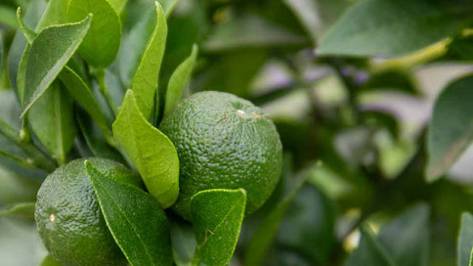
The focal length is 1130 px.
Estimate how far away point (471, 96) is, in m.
0.440
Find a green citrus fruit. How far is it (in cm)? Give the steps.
Pixel: (223, 148)
Opposite edges: (174, 109), (274, 188)
Apparent span = sqrt((274 - 174)^2 + (188 - 109)^2) = 127 px
Physical span: about 4.1 cm
Depth = focal length * physical span / apparent span = 1130 * 4.1 / 127 = 36.5 cm
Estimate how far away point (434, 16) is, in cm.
43.3
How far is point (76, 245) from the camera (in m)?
0.355
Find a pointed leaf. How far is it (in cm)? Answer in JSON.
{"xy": [137, 230], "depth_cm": 34.6}
